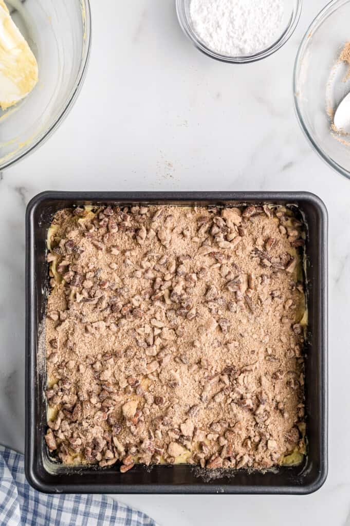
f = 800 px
The estimated depth of the square baking pan near [177, 473] from the camera is 65.2 cm.
In this image, the depth of the surface at [285, 263] is roughly 65.2 cm.
A straight line from the square baking pan near [177, 473] to the surface at [342, 402] would be 16.1 cm long.
From the viewpoint of this photo, the surface at [226, 51] is 66.9 cm away.
From where the picture was taken, the surface at [305, 315] is about 65.3 cm away.
The camera depth at the surface at [342, 402] is 70.0 cm.
The Euclidean distance from the surface at [305, 315] to the surface at [285, 263] measures 4.6 cm.
